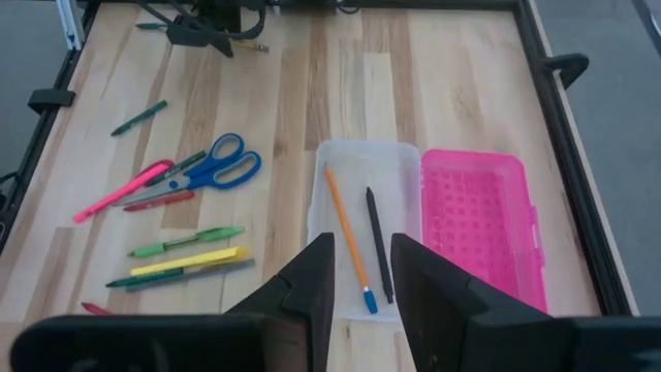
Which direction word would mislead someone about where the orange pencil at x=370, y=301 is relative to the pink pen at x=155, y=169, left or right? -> left
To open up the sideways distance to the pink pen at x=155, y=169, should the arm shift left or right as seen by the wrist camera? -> right
